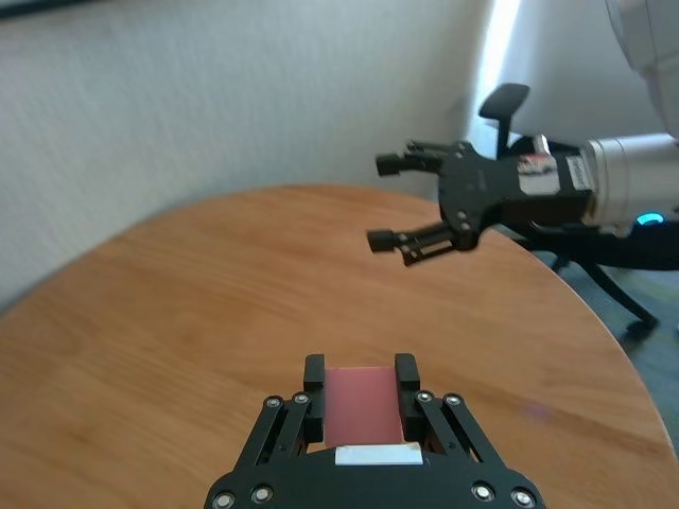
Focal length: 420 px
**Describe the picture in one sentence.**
A black gripper holds a pinkish-red block above a round wooden table, while another robot arm with an open black gripper reaches in from the right.

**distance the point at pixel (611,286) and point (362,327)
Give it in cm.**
about 124.7 centimeters

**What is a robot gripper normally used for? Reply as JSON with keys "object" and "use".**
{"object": "robot gripper", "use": "grasping and holding objects"}

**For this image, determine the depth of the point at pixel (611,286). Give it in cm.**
about 129.9 centimeters

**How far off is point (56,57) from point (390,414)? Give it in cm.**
about 44.1 centimeters

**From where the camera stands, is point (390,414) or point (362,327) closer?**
point (390,414)

